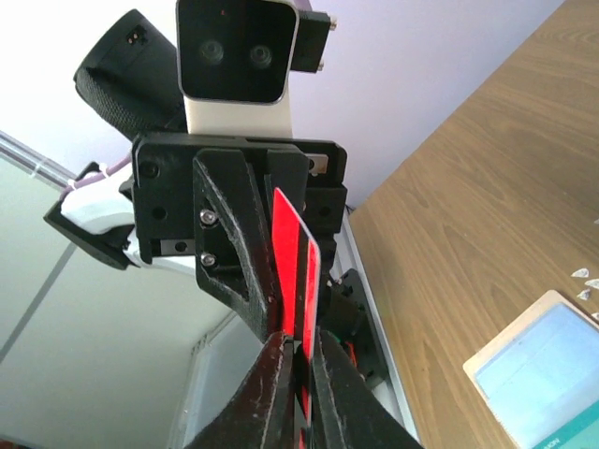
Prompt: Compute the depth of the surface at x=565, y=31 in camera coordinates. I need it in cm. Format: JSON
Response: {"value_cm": 49.3}

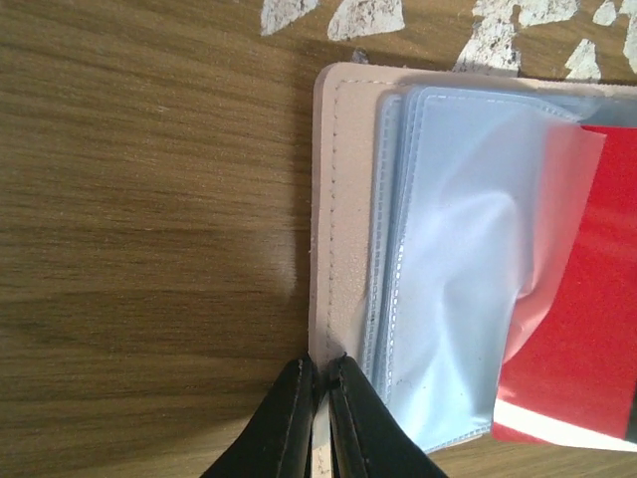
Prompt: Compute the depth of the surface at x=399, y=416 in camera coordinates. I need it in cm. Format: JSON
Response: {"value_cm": 10.8}

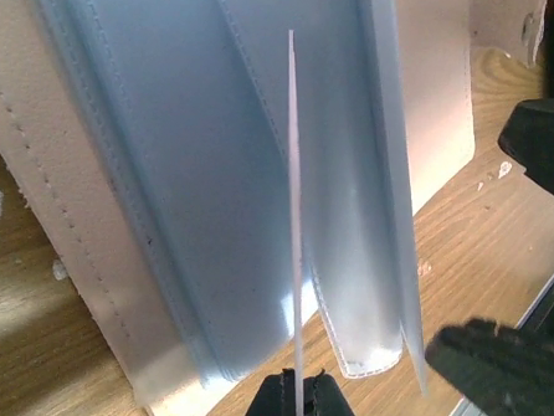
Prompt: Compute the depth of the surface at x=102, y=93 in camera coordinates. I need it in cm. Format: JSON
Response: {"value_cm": 8.9}

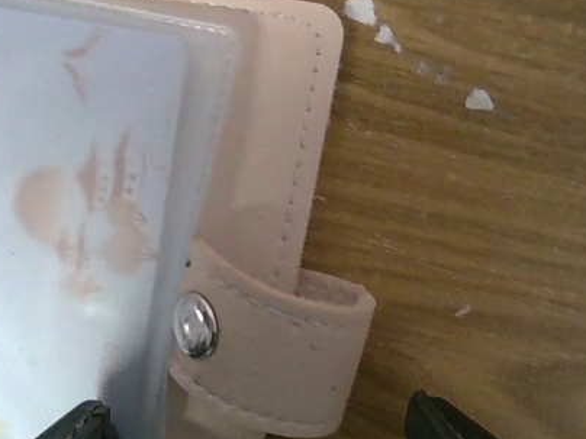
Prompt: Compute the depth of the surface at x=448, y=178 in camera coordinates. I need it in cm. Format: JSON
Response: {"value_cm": 9.3}

